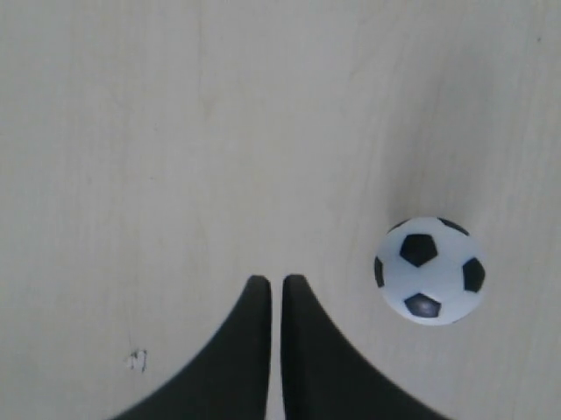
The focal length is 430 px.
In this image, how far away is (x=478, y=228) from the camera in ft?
0.517

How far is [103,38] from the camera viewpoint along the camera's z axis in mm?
174

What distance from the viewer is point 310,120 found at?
0.536ft

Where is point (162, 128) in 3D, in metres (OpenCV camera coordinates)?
(-0.047, -0.026, 0.175)

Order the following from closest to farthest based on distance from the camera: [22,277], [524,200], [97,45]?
[524,200]
[97,45]
[22,277]

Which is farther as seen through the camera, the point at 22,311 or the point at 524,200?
the point at 22,311

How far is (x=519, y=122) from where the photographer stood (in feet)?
0.493

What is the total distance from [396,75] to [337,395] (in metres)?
0.121

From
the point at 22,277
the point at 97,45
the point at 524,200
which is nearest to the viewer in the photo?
the point at 524,200

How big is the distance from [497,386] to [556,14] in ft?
0.439

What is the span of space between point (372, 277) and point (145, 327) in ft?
0.328

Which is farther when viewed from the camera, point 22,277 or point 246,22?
point 22,277

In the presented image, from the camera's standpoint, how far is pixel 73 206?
0.613 feet

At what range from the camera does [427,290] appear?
0.424ft

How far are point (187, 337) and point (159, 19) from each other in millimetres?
130

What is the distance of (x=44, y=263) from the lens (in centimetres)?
19.3

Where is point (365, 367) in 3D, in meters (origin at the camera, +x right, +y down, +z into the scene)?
(0.015, 0.030, 0.075)

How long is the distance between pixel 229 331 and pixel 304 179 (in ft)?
0.291

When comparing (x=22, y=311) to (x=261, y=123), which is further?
(x=22, y=311)

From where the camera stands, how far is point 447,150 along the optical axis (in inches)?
6.13

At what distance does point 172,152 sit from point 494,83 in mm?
122

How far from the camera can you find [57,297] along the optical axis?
19.4cm

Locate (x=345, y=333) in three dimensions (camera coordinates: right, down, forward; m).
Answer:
(0.026, 0.056, 0.172)
